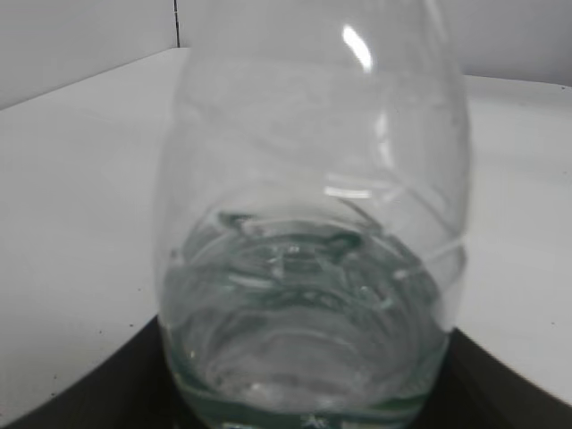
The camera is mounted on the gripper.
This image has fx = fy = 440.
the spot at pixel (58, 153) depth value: 13.5 inches
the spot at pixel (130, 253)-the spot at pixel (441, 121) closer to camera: the spot at pixel (130, 253)
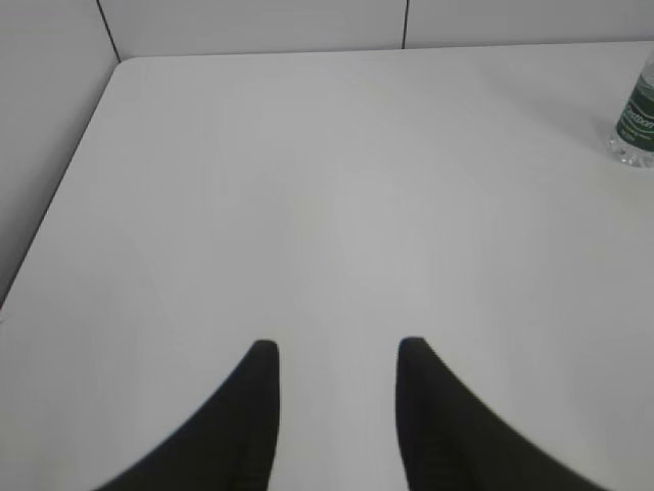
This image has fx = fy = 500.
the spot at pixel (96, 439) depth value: 13.9 inches
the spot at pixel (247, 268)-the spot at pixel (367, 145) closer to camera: the spot at pixel (247, 268)
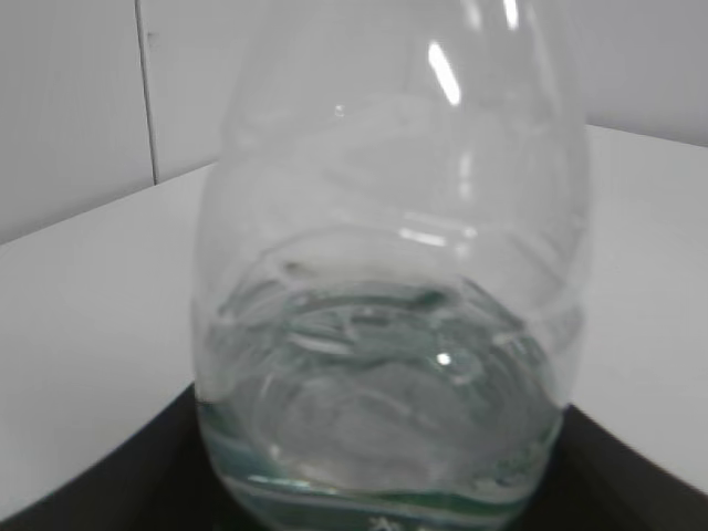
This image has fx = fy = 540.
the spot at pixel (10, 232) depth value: 10.9 inches
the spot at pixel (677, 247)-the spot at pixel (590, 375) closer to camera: the spot at pixel (590, 375)
